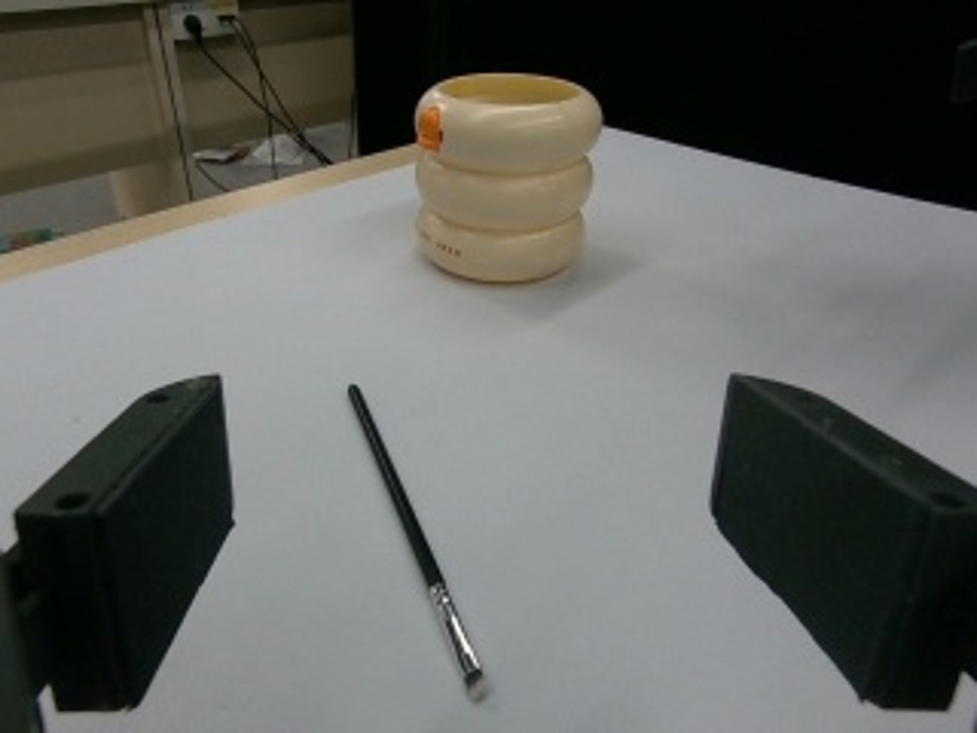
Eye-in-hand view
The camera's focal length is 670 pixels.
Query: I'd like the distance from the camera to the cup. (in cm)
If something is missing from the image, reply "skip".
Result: 34.5 centimetres.
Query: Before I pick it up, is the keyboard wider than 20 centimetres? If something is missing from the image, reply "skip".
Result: skip
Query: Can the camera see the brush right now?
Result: Yes.
